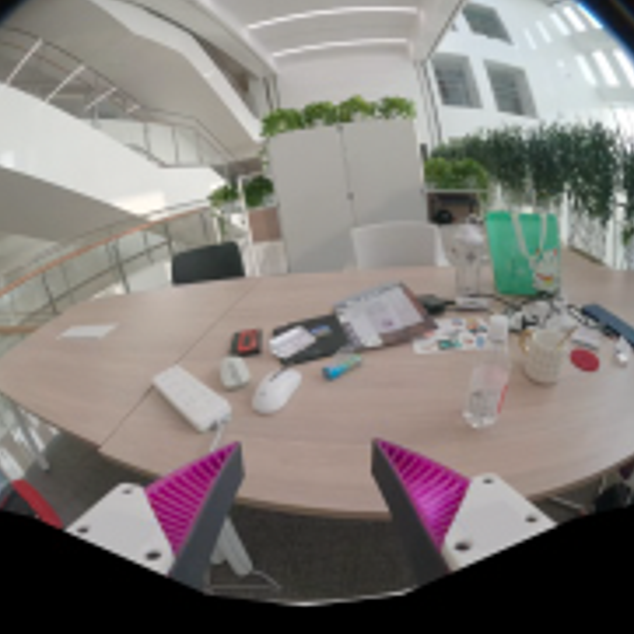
From where the picture was taken, the tall green pitcher-like vessel @ x=523, y=253 is about 76 cm away.
The photo places the point at x=362, y=548 at a depth of 103 cm.
From the viewpoint of this photo, the white cabinet @ x=348, y=183 is 291 cm away.
Looking through the camera, the desk @ x=124, y=376 is about 67 cm away.
The camera is separated from the white keyboard-like slab @ x=190, y=397 by 53 cm.
